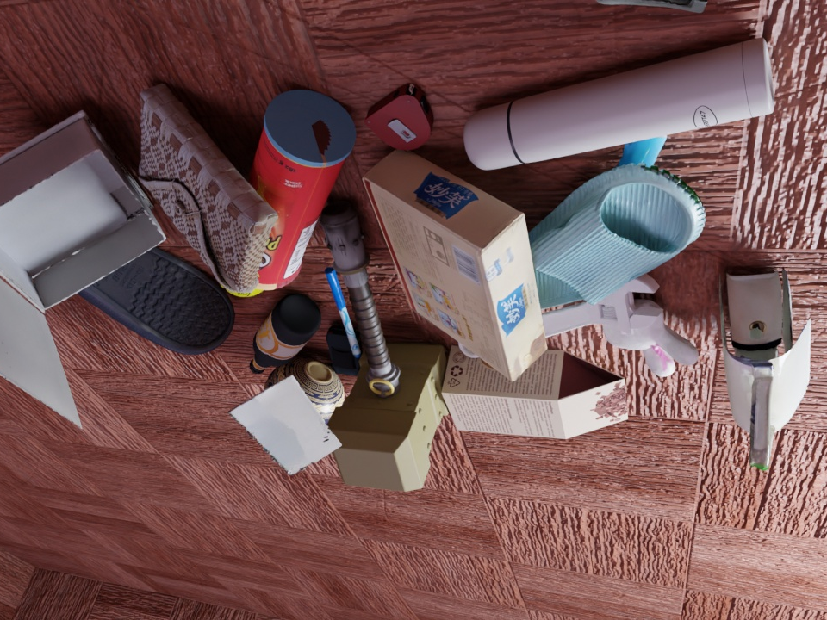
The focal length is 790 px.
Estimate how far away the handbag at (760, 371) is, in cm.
73.4
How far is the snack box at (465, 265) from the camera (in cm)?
75.0
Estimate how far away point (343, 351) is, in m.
1.022
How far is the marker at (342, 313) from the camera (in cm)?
95.4
